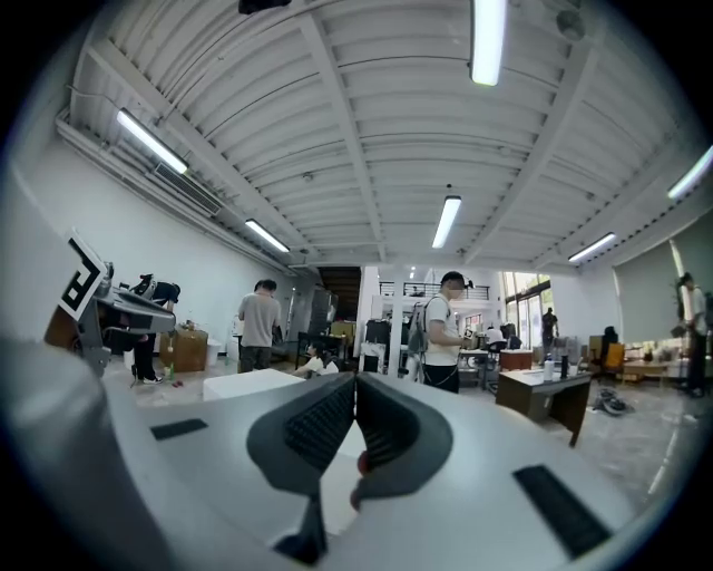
depth reading for the point at column 458, row 229 = 2.5 meters.
measured distance the point at column 492, row 370 to the point at column 204, row 241 = 6.5 meters.
estimated depth of the point at column 236, row 171 = 1.6 meters.
camera range to the point at column 492, row 370 = 2.8 meters.
distance from the point at column 364, row 229 to the point at column 441, row 308 = 2.2 meters.
